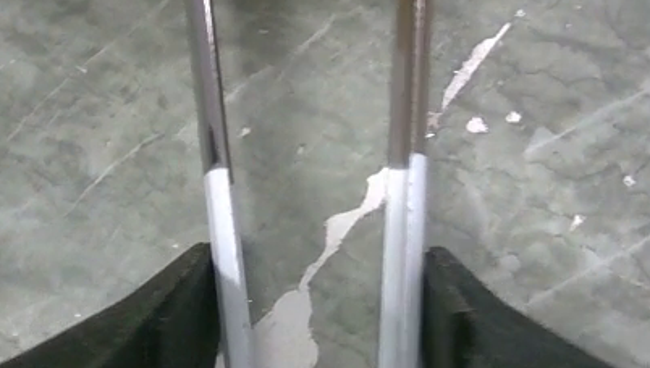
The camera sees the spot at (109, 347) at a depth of 9.3 centimetres.
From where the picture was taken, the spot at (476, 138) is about 15.8 centimetres away.
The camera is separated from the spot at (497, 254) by 15.3 centimetres.
